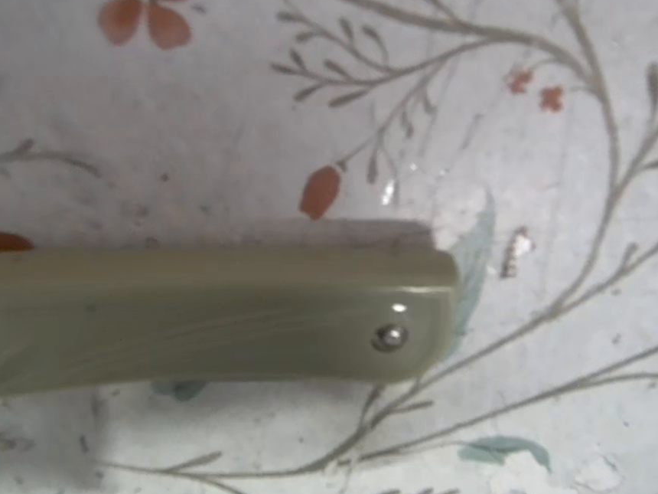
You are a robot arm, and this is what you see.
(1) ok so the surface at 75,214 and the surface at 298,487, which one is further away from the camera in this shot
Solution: the surface at 298,487
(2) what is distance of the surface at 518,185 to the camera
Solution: around 8.4 cm
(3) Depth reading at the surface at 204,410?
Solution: around 8.8 cm
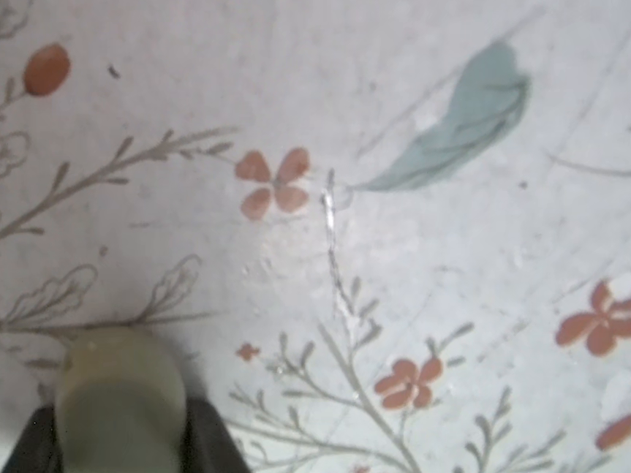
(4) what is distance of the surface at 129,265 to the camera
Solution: around 7.7 cm
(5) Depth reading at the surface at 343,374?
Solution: around 10.3 cm
